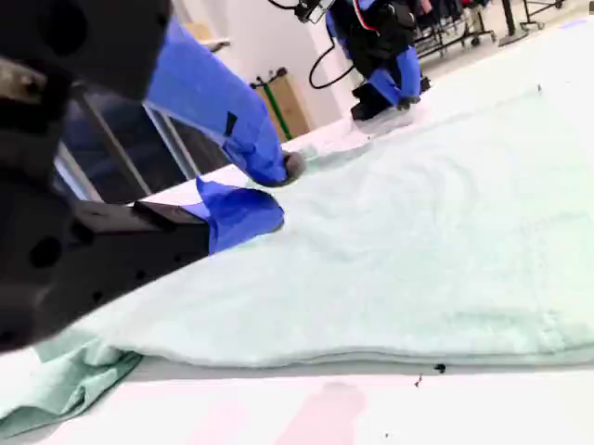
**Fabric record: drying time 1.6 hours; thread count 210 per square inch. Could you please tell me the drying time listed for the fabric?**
1.6 hours

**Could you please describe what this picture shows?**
A robot gripper with blue-covered fingertips is over a pale green cloth spread on a white table, with another blue and black robotic device and a room in the background.

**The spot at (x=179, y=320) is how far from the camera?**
20.3 cm

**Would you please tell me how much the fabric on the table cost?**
I can't tell from the photo.

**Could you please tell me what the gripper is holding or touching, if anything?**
The gripper's blue-covered fingertips are at the edge of a pale green cloth, but I can't tell for sure whether they are gripping it.

